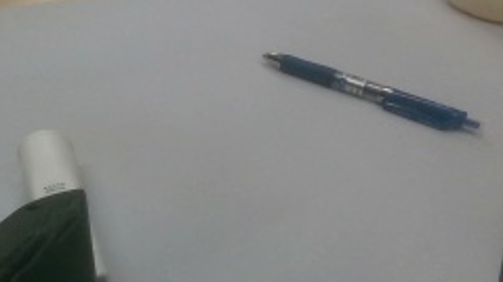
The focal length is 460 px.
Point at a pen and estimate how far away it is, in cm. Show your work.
Pixel: (369, 91)
Opposite edges: (264, 60), (477, 128)
Size in the image = sqrt((477 - 264)**2 + (128 - 60)**2) = 224 px
Real size ~ 14.6 cm
Depth = focal length * real size / size in the image = 460 * 14.6 / 224 = 30.0 cm
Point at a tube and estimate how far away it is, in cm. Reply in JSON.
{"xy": [51, 167], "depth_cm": 19.6}
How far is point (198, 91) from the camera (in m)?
0.289
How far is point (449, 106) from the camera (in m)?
0.295
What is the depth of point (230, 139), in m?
0.254
